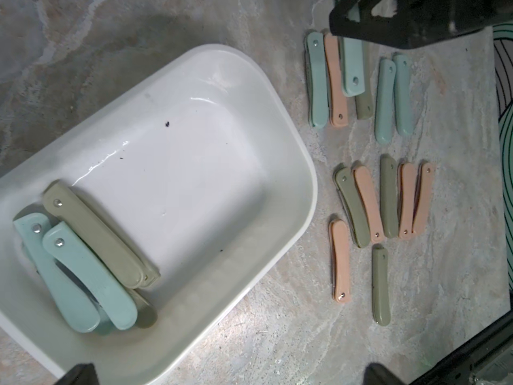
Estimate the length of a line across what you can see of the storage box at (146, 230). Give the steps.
True size ≈ 25.1 cm
Edge pixels: (5, 330), (295, 127)
Apparent size = √((295 - 5)² + (330 - 127)²) = 354 px
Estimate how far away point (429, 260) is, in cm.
40.9
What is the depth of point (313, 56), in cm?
30.6
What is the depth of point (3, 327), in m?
0.17
